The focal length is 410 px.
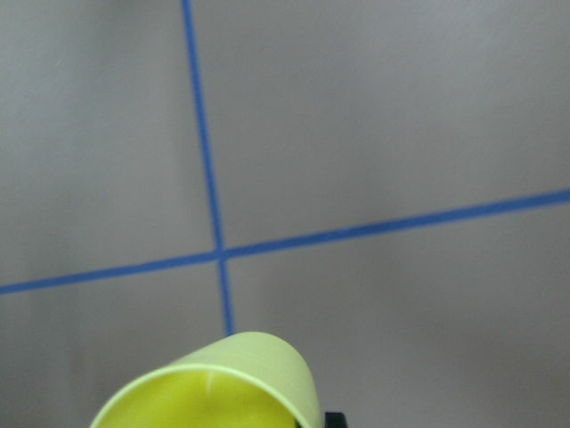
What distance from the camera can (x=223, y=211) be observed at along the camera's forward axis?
0.387 metres

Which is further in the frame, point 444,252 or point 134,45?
point 134,45

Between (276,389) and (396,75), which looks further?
(396,75)

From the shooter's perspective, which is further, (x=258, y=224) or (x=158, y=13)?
(x=158, y=13)

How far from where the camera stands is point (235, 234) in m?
0.383

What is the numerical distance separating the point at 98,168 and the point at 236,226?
0.164 m

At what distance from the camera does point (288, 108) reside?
0.377 meters

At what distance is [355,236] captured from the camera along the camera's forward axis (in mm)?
357

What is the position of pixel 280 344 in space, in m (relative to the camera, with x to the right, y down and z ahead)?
(-0.002, 0.059, 0.182)

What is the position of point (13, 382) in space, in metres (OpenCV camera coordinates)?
(-0.292, 0.182, 0.440)

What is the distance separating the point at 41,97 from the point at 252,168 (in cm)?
25.8

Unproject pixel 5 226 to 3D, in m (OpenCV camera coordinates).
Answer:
(-0.307, 0.015, 0.450)

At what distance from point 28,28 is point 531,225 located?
544 millimetres

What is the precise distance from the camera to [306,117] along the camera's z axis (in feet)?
1.221

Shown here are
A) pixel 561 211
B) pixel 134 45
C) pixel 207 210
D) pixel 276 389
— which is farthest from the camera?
pixel 134 45

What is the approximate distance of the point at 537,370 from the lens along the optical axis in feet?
1.050

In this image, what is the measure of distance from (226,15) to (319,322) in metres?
0.300

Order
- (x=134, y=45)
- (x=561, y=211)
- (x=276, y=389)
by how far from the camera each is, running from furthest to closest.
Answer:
(x=134, y=45)
(x=561, y=211)
(x=276, y=389)

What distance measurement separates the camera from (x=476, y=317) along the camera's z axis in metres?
0.332

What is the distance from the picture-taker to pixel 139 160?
16.22 inches

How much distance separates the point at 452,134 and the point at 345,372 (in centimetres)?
22.2

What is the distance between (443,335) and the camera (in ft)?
1.109

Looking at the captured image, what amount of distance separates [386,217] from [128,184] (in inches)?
10.00
